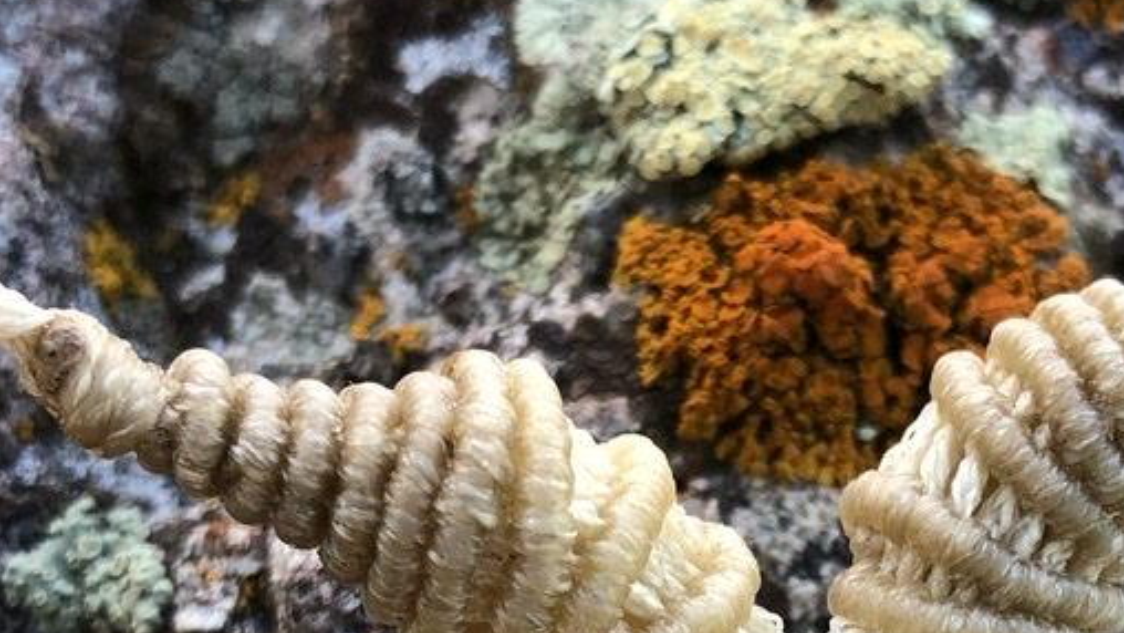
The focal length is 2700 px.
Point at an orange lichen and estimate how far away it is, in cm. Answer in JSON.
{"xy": [833, 297], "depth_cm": 11.5}
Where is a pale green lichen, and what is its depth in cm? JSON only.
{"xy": [567, 98], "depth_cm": 12.0}
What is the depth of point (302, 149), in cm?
12.4
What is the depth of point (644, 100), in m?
0.118
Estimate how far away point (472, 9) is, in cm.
12.3
